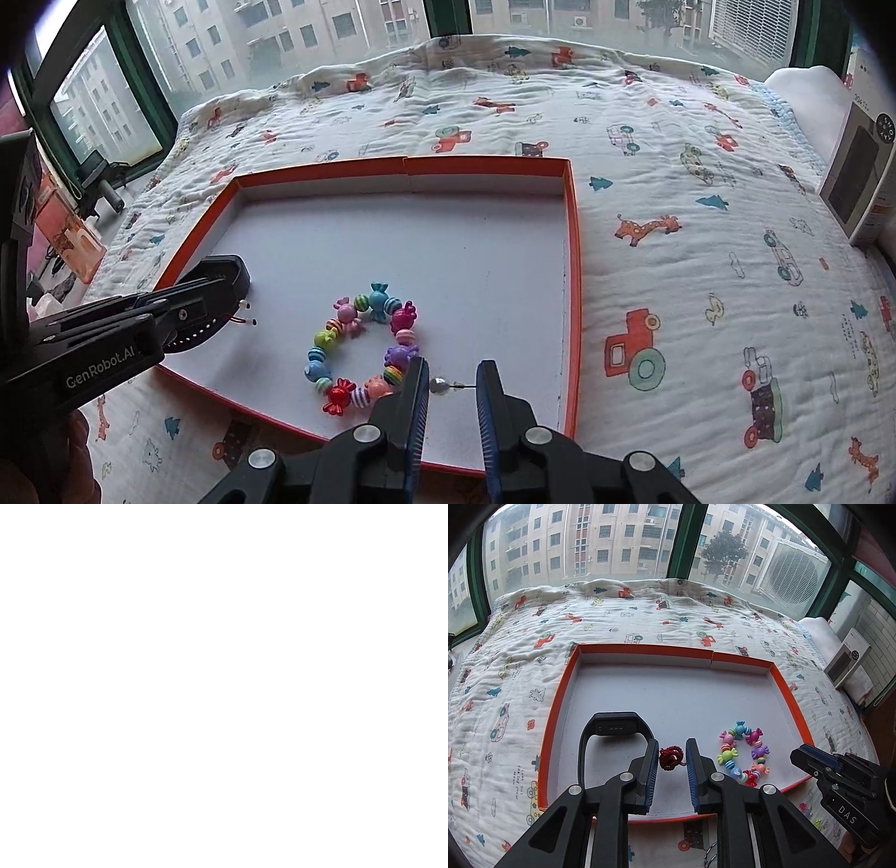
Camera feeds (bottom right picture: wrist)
1. Relative to the camera, is the orange-rimmed white tray @ <560, 700> nearer than pixel <581, 585>?
yes
2. The black watch @ <613, 728> — depth (cm)? A rough figure will do. Say it as you would aloud.
fifteen centimetres
3. Is pixel <756, 668> less than 40 centimetres out from the lens?
yes
4. how much further is pixel <567, 645> than pixel <582, 681> from the cam
Answer in cm. A rough figure will do. Say it as you would aloud.
three centimetres
5. Looking at this photo, what's the depth of pixel <729, 630> (cm)? A rough figure will do. Say it as you would aloud.
thirty-four centimetres
6. Which is nearer to us in this shot, pixel <756, 651> or pixel <683, 679>?
pixel <683, 679>
